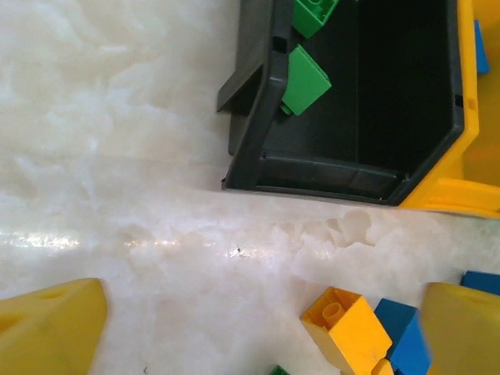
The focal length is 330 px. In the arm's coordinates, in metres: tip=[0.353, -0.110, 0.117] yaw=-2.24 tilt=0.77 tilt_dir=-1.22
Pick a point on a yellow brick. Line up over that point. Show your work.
Yellow brick: pixel (341, 323)
Where the gripper would land: (181, 267)
Offset right in the image ~ 0.085 m
Offset up in the image ~ -0.031 m
Image right, in the arm's axes = (cos(yaw), sin(yaw)) = (cos(-2.24), sin(-2.24)) = (-0.620, -0.784)
Image up, in the arm's axes = (-sin(yaw), cos(yaw)) = (0.784, -0.620)
Move = offset right * image right + offset up * image up = 0.085 * (-0.620, -0.784) + (-0.031) * (0.784, -0.620) = (-0.077, -0.047) m
Target = tip + move = (0.353, -0.110) + (-0.077, -0.047) = (0.276, -0.157) m
Length of the move = sqrt((-0.077)**2 + (-0.047)**2) = 0.090 m
Lined up before the move (within 0.02 m)? 0.090 >= 0.02, so no
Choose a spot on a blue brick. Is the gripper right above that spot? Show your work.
Blue brick: pixel (408, 354)
Where the gripper would land: (181, 267)
Offset right in the image ~ 0.137 m
Offset up in the image ~ -0.055 m
Image right, in the arm's axes = (cos(yaw), sin(yaw)) = (cos(-2.24), sin(-2.24)) = (-0.620, -0.784)
Image up, in the arm's axes = (-sin(yaw), cos(yaw)) = (0.784, -0.620)
Move = offset right * image right + offset up * image up = 0.137 * (-0.620, -0.784) + (-0.055) * (0.784, -0.620) = (-0.128, -0.073) m
Target = tip + move = (0.353, -0.110) + (-0.128, -0.073) = (0.225, -0.183) m
Length of the move = sqrt((-0.128)**2 + (-0.073)**2) = 0.147 m
Lined up (within 0.02 m)? 0.147 >= 0.02, so no
